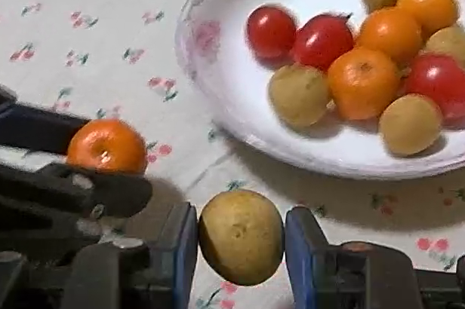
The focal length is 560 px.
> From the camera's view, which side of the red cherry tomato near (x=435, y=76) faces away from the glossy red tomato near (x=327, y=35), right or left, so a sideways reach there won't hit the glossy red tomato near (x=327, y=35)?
Right.
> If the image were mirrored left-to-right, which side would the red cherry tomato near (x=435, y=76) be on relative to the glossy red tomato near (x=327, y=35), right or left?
Left.
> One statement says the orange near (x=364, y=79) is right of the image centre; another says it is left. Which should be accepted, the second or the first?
The first.
